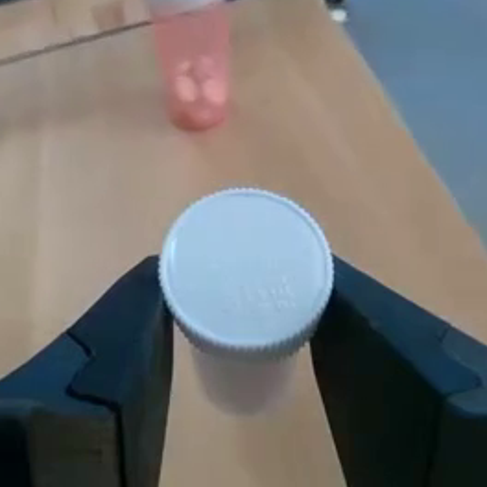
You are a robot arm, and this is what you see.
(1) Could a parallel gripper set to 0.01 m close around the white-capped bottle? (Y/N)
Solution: N
